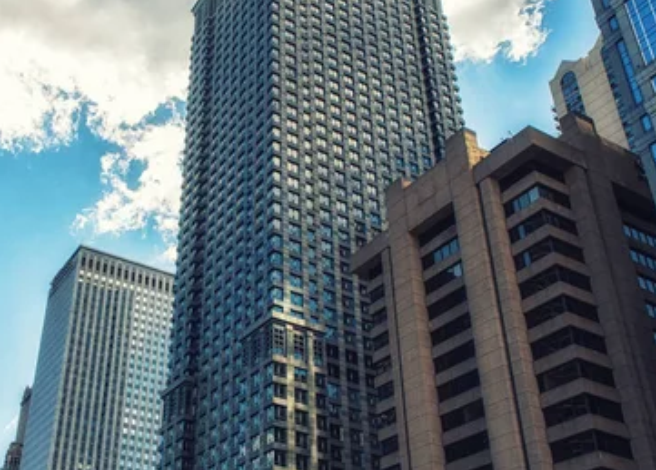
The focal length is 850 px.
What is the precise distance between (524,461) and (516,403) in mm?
5639

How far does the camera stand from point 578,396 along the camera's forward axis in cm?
7813

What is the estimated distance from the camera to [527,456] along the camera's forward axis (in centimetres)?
7747

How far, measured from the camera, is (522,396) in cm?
8003

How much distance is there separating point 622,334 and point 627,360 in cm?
269

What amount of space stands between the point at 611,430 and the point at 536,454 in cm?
667

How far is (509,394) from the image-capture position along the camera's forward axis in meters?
80.9

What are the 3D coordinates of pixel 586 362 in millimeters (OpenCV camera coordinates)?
(23644, 11766, 79810)

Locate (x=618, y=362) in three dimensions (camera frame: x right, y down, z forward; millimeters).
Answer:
(26762, 11829, 80466)

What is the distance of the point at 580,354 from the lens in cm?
7960

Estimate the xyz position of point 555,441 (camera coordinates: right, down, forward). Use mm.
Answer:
(20468, 18753, 77813)

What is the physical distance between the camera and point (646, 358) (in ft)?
268

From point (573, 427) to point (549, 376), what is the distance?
6.01 meters

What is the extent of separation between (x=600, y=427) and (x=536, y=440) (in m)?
5.52

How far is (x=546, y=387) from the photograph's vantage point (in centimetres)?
8090

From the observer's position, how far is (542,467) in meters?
76.1

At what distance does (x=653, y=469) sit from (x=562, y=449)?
24.3 ft

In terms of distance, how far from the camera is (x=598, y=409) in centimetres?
7850
